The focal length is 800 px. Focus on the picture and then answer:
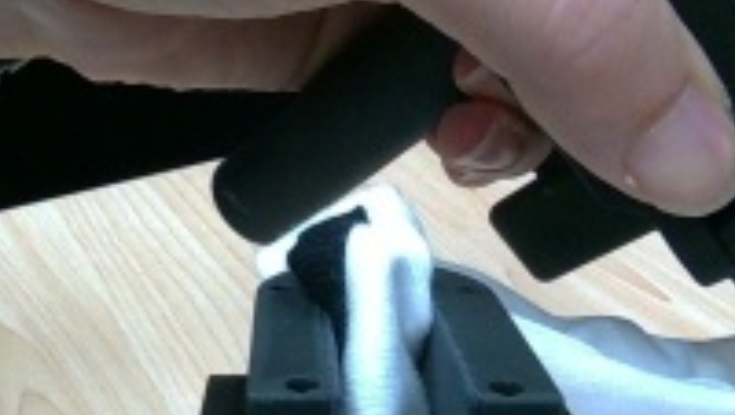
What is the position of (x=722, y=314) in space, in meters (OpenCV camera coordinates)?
(0.163, 0.050, 0.383)

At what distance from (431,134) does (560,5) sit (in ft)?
0.190

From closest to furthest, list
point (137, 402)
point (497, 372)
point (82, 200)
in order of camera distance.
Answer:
point (497, 372), point (137, 402), point (82, 200)

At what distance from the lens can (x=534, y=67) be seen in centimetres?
10.1

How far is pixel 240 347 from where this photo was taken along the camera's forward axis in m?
0.339

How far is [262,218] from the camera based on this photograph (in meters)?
0.174

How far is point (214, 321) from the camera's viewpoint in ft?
1.159

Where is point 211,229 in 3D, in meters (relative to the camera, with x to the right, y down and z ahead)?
(-0.084, 0.012, 0.423)

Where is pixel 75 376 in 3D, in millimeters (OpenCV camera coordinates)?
(-120, 69, 315)

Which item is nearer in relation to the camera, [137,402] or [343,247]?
[343,247]

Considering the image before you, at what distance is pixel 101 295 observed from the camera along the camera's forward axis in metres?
0.364

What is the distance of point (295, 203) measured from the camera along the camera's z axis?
0.171m

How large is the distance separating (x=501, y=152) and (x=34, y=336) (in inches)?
10.50

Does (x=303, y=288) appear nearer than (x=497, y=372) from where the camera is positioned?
No

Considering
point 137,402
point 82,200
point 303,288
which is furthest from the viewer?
point 82,200

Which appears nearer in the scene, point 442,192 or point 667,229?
point 667,229

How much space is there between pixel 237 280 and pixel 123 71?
0.811 feet

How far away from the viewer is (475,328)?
0.292 ft

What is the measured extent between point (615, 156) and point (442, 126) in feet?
0.146

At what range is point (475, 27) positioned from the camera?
0.337ft

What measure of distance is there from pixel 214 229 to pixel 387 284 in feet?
1.112

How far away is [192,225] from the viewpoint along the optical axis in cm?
42.4

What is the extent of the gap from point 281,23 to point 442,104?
0.107 ft
